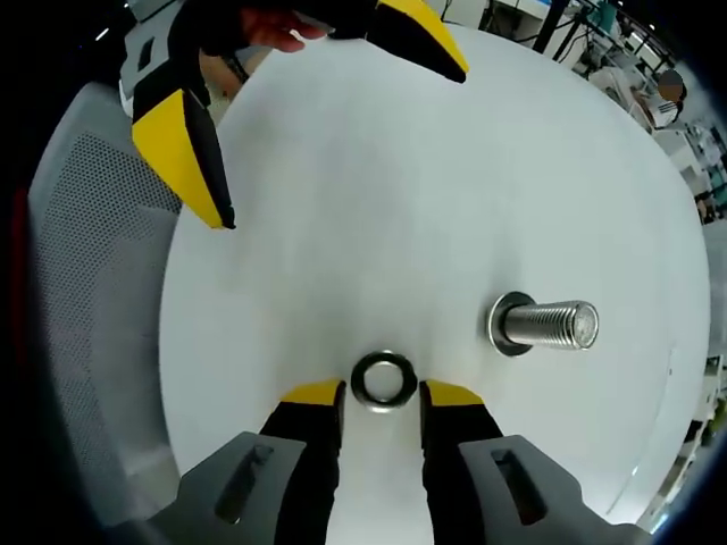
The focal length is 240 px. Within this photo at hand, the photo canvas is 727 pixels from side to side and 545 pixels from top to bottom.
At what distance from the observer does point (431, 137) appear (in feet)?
0.466

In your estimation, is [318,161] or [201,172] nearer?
[201,172]

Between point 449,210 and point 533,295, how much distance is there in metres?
0.074

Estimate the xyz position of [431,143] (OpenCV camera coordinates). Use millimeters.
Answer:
(39, -90, 141)

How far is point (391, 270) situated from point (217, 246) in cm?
11.2

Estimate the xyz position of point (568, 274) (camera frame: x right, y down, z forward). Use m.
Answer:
(0.134, -0.002, 0.126)

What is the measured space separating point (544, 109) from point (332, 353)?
0.289 metres

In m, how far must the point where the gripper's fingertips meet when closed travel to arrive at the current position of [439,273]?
0.072

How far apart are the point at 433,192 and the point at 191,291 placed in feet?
0.556

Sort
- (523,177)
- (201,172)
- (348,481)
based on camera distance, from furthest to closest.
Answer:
(523,177)
(348,481)
(201,172)

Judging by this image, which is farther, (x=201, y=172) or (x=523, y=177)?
(x=523, y=177)

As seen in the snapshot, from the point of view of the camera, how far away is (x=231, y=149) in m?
0.146

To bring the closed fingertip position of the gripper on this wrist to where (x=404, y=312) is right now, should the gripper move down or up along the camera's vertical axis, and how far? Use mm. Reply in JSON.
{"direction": "up", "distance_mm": 43}

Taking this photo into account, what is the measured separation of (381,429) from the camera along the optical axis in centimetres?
11.5

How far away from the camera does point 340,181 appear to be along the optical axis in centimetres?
13.7

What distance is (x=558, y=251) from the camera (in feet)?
0.421

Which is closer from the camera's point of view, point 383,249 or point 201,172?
point 201,172

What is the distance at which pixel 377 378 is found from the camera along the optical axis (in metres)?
0.119

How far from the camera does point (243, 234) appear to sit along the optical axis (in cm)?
13.4

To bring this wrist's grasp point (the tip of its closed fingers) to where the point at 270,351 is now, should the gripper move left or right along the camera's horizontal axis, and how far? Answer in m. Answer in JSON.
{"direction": "left", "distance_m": 0.061}

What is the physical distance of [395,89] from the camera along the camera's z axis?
0.497 feet

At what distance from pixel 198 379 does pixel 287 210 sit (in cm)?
12.8

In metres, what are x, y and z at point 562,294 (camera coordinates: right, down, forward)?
(0.126, 0.011, 0.124)

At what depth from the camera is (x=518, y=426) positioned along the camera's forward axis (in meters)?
0.111

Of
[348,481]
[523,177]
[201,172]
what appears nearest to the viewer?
[201,172]

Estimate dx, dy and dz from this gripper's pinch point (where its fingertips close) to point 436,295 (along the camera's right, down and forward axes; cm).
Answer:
(3.0, -5.2, 0.0)
